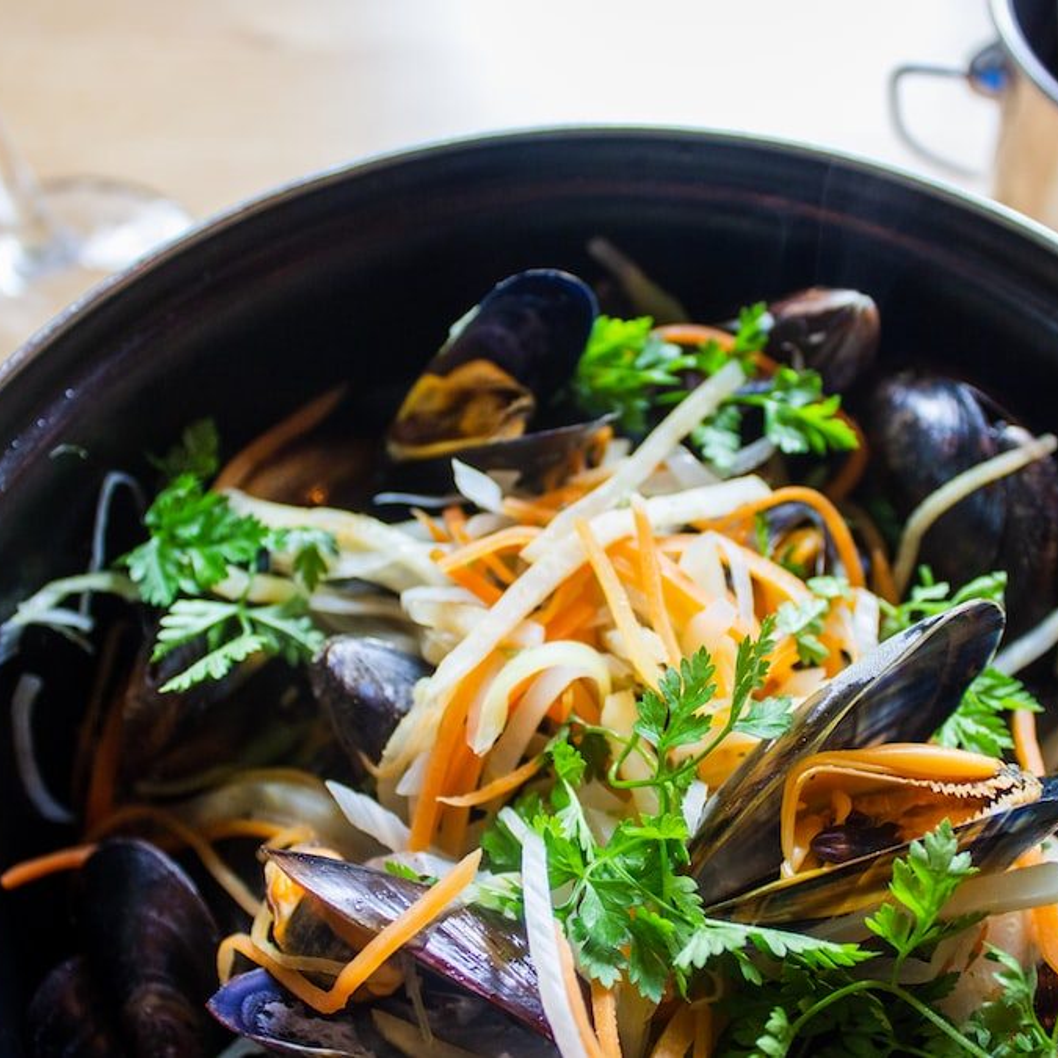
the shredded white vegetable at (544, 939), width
roughly 0.004 meters
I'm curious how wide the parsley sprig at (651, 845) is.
roughly 0.041 meters
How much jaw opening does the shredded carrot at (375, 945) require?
roughly 0.003 meters
